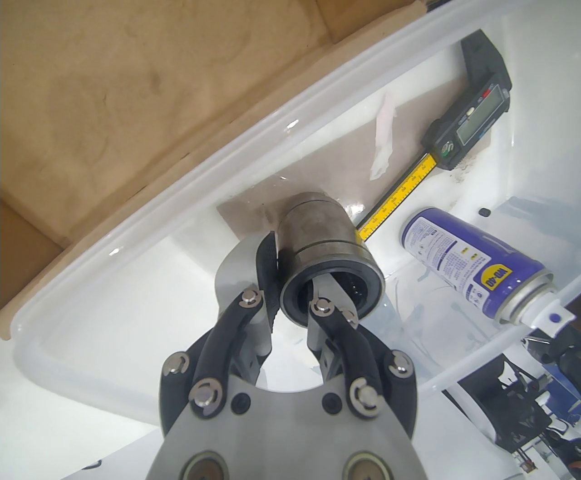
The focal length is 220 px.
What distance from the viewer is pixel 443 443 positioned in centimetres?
32.4

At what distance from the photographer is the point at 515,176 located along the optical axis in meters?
0.189

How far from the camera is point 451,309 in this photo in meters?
0.177

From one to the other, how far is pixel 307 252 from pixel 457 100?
151 mm

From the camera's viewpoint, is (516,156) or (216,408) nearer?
(216,408)

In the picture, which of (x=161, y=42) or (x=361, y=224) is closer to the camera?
(x=161, y=42)

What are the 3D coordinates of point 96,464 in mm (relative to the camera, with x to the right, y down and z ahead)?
(-289, 332, 289)

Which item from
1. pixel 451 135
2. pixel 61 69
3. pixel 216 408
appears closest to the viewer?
pixel 216 408

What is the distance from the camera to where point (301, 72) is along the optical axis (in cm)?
11.5

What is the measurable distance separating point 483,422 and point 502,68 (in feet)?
1.782

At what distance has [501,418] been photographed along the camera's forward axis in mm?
1297

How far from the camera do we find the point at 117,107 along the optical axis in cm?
10.6

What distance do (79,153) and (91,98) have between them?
0.029 meters

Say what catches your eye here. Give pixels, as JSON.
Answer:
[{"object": "clear tub", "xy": [183, 183]}]

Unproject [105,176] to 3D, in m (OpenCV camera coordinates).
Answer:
(-0.102, -0.041, 0.119)

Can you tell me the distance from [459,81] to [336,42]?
0.096m

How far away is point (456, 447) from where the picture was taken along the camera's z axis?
12.28 inches

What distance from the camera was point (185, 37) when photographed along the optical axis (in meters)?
0.098
